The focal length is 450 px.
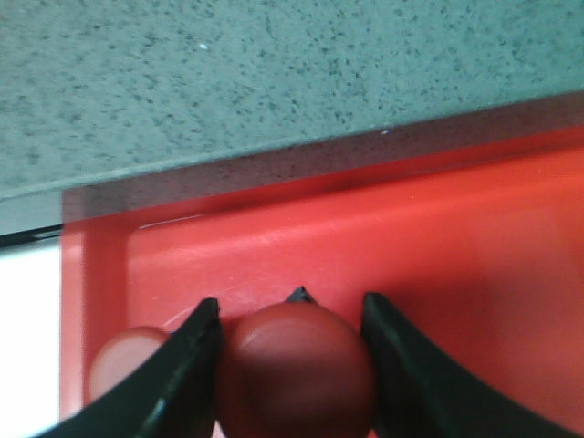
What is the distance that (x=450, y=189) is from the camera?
254 millimetres

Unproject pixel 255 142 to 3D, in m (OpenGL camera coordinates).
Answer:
(-0.016, 0.027, -0.178)

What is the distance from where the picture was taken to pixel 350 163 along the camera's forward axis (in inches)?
8.15

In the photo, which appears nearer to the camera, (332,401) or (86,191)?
(332,401)

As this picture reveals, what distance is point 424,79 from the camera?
18.0 cm

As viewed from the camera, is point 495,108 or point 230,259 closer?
point 495,108

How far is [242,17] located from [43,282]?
19.0 centimetres

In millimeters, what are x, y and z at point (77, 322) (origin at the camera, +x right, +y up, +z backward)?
(-113, -58, -233)

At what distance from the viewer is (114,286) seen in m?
0.26

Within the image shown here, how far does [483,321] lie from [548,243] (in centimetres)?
5.6

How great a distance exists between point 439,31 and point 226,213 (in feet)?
0.48

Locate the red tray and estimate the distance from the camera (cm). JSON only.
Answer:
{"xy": [438, 247], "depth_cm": 24.5}

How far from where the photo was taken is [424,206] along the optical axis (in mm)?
253

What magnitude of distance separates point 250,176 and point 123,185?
53 mm

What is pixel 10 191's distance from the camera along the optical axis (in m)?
0.18

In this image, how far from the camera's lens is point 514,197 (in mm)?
249

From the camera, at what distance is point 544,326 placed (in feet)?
0.74

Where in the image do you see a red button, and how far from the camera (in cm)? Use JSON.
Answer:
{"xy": [297, 370], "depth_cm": 9.3}

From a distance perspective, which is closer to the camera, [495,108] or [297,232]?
[495,108]
